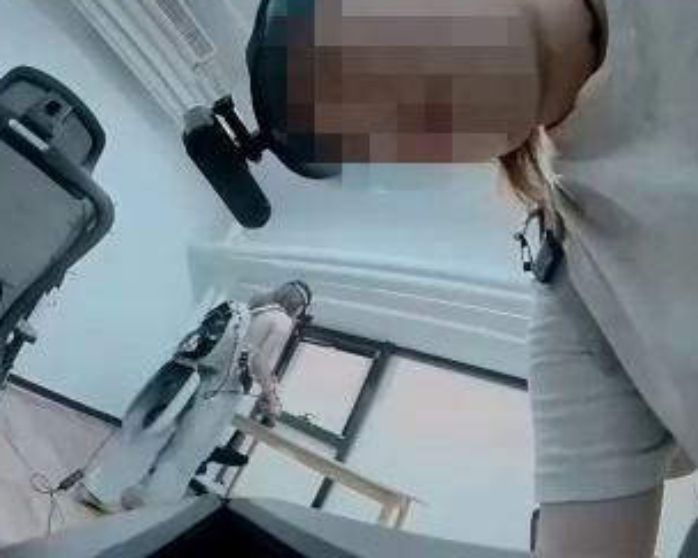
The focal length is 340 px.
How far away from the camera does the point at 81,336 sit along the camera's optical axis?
7.327 ft

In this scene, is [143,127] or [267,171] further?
[267,171]

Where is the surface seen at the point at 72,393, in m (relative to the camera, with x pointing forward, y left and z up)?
(2.175, 2.272, -0.953)

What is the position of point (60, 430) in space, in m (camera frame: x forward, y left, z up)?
(1.658, 1.901, -1.030)

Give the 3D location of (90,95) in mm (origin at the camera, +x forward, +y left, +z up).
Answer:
(2142, 1924, 1587)

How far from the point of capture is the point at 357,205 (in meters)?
3.51

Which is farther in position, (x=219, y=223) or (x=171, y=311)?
(x=219, y=223)

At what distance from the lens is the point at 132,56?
2.19 meters

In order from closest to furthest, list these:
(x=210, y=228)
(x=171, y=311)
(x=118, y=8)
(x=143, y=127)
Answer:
(x=118, y=8) < (x=143, y=127) < (x=171, y=311) < (x=210, y=228)

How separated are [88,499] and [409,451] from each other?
7.134 feet

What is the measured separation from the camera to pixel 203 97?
107.29 inches

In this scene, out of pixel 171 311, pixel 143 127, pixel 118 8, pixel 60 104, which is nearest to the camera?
pixel 60 104

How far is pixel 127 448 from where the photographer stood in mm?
1231

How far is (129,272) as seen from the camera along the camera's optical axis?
8.655 ft

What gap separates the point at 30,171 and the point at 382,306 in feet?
8.62

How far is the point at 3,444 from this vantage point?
3.164 feet

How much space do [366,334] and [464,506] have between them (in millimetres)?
1600

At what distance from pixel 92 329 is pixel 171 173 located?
1665mm

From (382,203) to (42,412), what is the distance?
345.2 cm

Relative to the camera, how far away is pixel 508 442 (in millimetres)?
2367

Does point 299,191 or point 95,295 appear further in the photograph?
point 299,191

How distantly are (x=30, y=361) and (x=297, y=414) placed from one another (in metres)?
2.31

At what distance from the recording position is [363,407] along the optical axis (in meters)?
2.77
